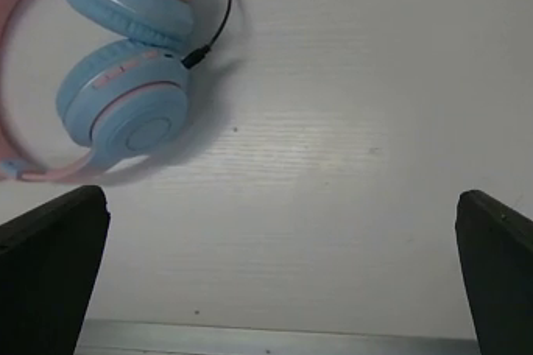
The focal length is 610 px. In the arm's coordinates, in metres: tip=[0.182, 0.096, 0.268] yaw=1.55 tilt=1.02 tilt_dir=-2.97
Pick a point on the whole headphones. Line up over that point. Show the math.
Whole headphones: pixel (123, 97)
Going straight down, the gripper lands at: (414, 200)
Offset right in the image ≈ -0.169 m
Offset up in the image ≈ 0.062 m
Image right, in the arm's axes = (cos(yaw), sin(yaw)) = (cos(1.55), sin(1.55)) = (0.021, 1.000)
Image up, in the arm's axes = (-sin(yaw), cos(yaw)) = (-1.000, 0.021)
Move = offset right * image right + offset up * image up = -0.169 * (0.021, 1.000) + 0.062 * (-1.000, 0.021) = (-0.066, -0.168) m
New position = tip + move = (0.182, 0.096) + (-0.066, -0.168) = (0.116, -0.072) m
Length of the move = sqrt((-0.066)^2 + (-0.168)^2) = 0.180 m
Lined up to begin with (within 0.02 m)? 0.180 >= 0.02, so no
